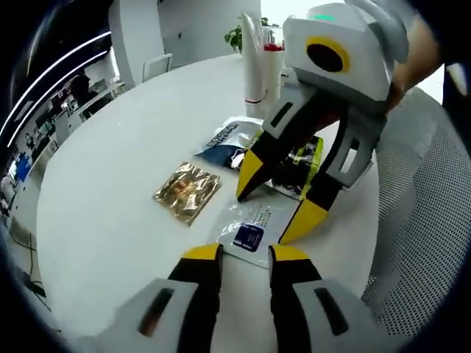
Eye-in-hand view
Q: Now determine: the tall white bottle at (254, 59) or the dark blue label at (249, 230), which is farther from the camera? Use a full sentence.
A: Of the tall white bottle at (254, 59) and the dark blue label at (249, 230), the more distant from the viewpoint is the tall white bottle.
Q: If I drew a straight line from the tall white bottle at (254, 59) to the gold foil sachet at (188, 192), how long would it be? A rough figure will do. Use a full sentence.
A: The straight-line distance between the tall white bottle at (254, 59) and the gold foil sachet at (188, 192) is 20cm.
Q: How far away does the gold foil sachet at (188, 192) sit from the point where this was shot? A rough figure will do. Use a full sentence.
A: The gold foil sachet at (188, 192) lies at roughly 17cm from the camera.
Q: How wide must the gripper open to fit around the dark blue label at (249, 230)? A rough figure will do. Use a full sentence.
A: The true width of the dark blue label at (249, 230) is 2cm.
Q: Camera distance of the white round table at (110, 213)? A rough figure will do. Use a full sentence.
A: The white round table at (110, 213) lies at roughly 15cm from the camera.
